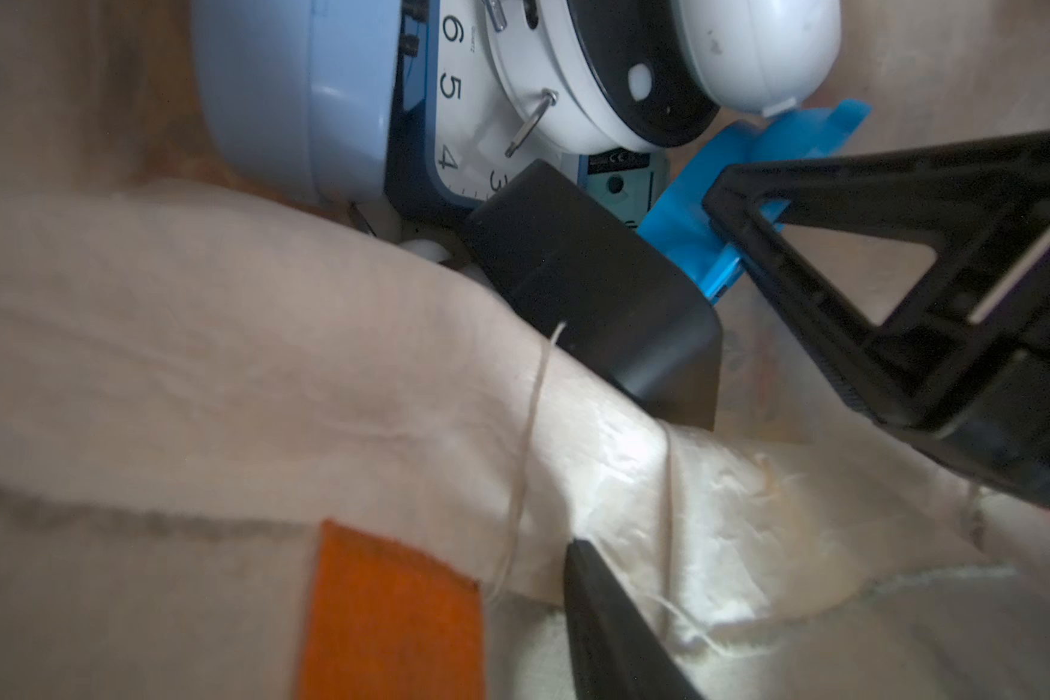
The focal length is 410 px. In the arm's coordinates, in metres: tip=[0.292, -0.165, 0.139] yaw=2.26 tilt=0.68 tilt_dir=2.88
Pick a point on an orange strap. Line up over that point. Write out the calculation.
Orange strap: at (396, 611)
Spot straight below the gripper: (480, 564)
Offset right in the image ≈ -0.025 m
Offset up in the image ≈ 0.008 m (measured in the arm's xy plane; from this camera angle, the point appears below the landing spot)
Image right, in the arm's axes = (cos(yaw), sin(yaw)) = (cos(2.26), sin(2.26)) = (-0.636, 0.772)
Image up, in the arm's axes = (-sin(yaw), cos(yaw)) = (-0.772, -0.636)
Move = offset right · image right + offset up · image up = -0.025 · (-0.636, 0.772) + 0.008 · (-0.772, -0.636) = (0.010, -0.024) m
Target = tip + move = (0.292, -0.165) + (0.010, -0.024) = (0.302, -0.189) m
Distance to move = √(0.010² + (-0.024)²) = 0.026 m
Lined up before the move (within 0.02 m)? 0.026 ≥ 0.02, so no
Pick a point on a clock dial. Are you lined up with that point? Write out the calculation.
Clock dial: at (471, 111)
Spot straight below the gripper: (480, 564)
Offset right in the image ≈ 0.054 m (measured in the arm's xy plane; from this camera angle, the point appears left of the landing spot)
Offset up in the image ≈ 0.137 m
Image right, in the arm's axes = (cos(yaw), sin(yaw)) = (cos(2.26), sin(2.26)) = (-0.636, 0.772)
Image up, in the arm's axes = (-sin(yaw), cos(yaw)) = (-0.772, -0.636)
Move = offset right · image right + offset up · image up = 0.054 · (-0.636, 0.772) + 0.137 · (-0.772, -0.636) = (-0.140, -0.045) m
Target = tip + move = (0.292, -0.165) + (-0.140, -0.045) = (0.152, -0.210) m
Distance to move = √((-0.140)² + (-0.045)²) = 0.147 m
Lined up (within 0.02 m)? 0.147 ≥ 0.02, so no
